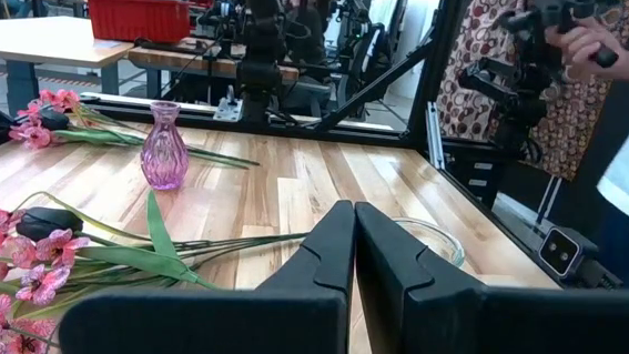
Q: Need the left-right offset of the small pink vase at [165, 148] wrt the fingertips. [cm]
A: 21.7 centimeters to the left.
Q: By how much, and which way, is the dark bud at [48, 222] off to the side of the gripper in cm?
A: 24.6 centimeters to the left.
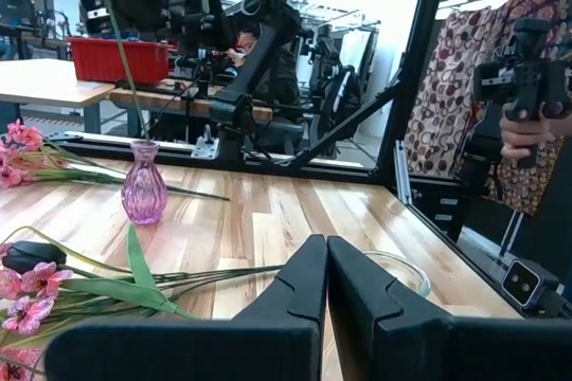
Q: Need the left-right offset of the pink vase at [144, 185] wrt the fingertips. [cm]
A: 22.0 centimeters to the left.
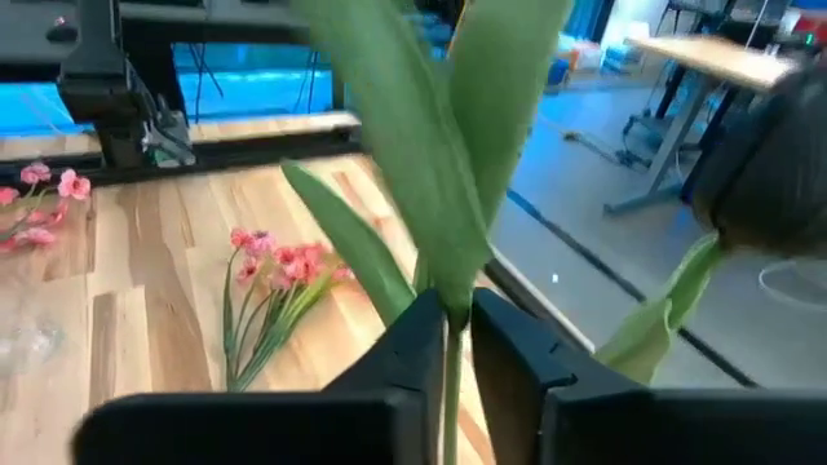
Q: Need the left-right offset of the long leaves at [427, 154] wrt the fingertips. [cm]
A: 0.9 centimeters to the left.
